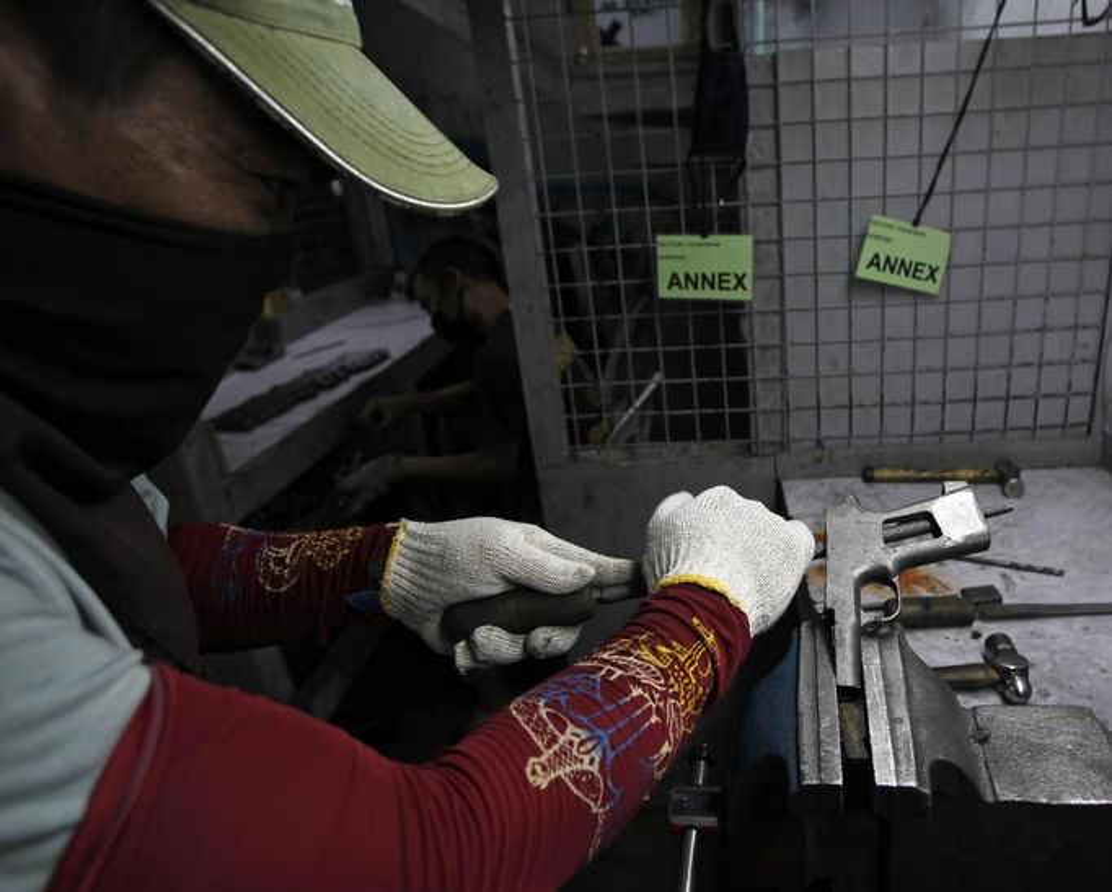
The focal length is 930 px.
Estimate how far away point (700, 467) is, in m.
1.488
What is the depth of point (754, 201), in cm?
131.8
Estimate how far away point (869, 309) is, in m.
1.370
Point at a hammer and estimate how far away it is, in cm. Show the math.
Position in the image: (966, 475)
Opposite edges: (861, 473), (1023, 481)
Apparent span = √((1023 - 861)² + (481 - 473)²) = 162 px
True span ≈ 24.0 cm
Distance = focal length × true span / apparent span = 930 × 24.0 / 162 = 137.8 cm
